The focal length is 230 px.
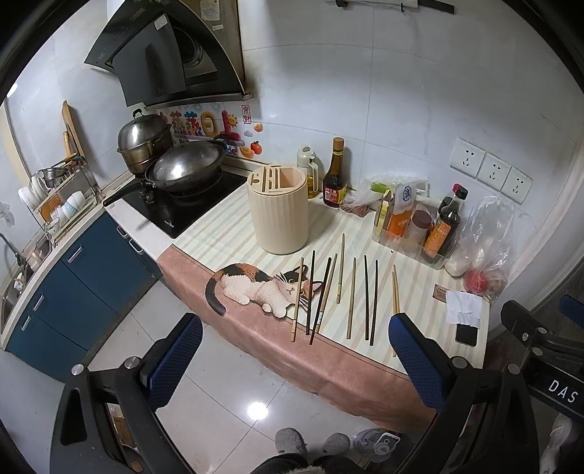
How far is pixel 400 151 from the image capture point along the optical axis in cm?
57.3

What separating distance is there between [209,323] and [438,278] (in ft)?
2.38

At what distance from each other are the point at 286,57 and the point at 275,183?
0.44 metres

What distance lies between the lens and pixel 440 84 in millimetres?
374

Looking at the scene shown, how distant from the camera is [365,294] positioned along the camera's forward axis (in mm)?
526

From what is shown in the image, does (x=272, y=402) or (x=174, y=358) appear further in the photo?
(x=272, y=402)

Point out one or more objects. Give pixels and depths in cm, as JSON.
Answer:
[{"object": "dark bottle", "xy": [335, 175], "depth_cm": 69.1}, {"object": "wok", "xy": [186, 169], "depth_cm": 72.7}, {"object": "cream ribbed utensil holder", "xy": [280, 210], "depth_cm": 51.3}]

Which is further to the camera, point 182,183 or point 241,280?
point 182,183

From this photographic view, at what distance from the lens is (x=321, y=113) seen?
2.068ft

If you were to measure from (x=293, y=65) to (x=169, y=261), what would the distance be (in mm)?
722

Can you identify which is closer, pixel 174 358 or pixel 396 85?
pixel 174 358

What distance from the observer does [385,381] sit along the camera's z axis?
1.229ft

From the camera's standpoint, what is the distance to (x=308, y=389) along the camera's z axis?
0.53m

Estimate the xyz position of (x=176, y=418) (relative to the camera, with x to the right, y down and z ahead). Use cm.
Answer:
(-66.0, 100.8, 83.2)

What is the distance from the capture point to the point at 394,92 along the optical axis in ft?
1.52

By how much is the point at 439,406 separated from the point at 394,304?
1.642 feet

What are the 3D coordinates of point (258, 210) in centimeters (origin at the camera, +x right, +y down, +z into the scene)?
(-7.9, -6.3, 53.1)

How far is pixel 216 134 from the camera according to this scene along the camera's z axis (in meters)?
0.94
